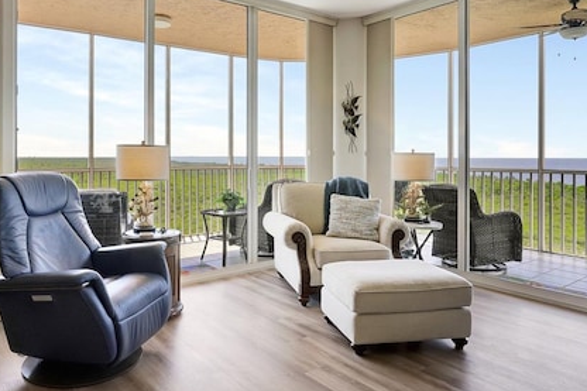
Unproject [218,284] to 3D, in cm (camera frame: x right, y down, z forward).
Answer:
(-74, 84, 406)

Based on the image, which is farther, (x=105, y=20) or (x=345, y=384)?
(x=105, y=20)

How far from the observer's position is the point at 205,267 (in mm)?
4313

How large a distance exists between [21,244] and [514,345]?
3.03 metres

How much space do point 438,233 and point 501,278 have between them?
28.7 inches

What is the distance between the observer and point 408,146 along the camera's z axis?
4964 millimetres

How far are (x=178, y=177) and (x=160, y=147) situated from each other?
1.82 metres

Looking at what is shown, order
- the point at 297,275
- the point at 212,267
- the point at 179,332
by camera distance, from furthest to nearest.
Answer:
1. the point at 212,267
2. the point at 297,275
3. the point at 179,332

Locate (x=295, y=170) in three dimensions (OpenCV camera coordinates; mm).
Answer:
(7, -319, 5130)

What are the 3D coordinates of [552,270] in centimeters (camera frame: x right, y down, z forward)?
(229, 65, 413)

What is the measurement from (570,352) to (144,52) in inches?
152

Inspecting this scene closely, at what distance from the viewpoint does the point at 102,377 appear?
222 centimetres

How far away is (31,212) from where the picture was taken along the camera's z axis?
2396mm

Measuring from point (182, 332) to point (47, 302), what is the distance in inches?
41.3

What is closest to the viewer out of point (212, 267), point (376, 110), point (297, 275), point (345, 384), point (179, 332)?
point (345, 384)

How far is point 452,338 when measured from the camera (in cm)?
279

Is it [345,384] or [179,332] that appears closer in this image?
[345,384]

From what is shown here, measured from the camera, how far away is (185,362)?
248 cm

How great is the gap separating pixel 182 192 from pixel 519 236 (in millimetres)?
3525

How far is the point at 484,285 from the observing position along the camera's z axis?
425cm

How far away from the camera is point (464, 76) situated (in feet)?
14.2

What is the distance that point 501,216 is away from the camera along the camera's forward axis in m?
4.27

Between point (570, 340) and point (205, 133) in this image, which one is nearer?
point (570, 340)
